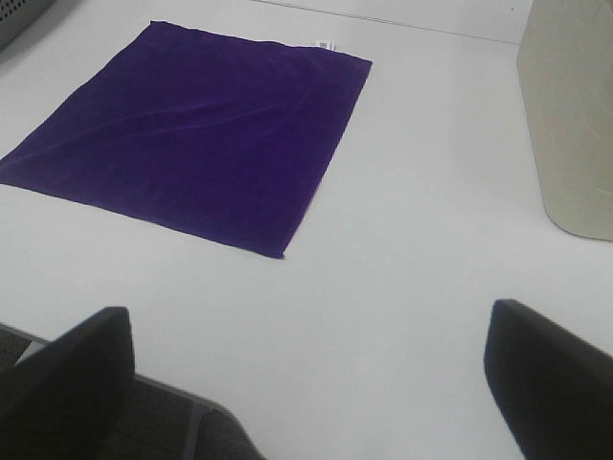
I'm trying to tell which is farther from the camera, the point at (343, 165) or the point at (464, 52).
Looks like the point at (464, 52).
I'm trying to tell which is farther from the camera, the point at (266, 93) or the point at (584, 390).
Looks like the point at (266, 93).
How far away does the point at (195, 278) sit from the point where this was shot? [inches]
Estimated at 16.5 inches.
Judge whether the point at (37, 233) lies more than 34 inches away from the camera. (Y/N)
N
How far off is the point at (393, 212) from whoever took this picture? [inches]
It's about 18.4 inches away.
